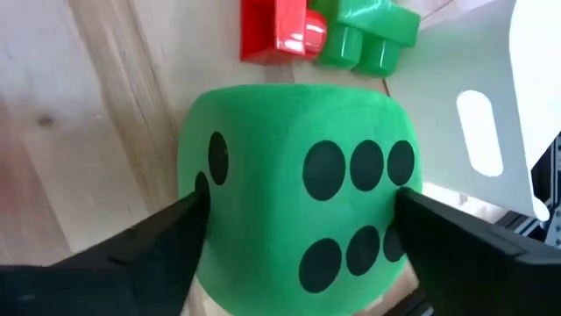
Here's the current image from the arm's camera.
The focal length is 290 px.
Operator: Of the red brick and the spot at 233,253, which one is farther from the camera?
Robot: the red brick
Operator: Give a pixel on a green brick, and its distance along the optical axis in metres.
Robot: 368,31, 0.154 m
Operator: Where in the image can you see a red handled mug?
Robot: I can't see the red handled mug here.
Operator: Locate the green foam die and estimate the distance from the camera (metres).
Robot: 298,167, 0.077 m
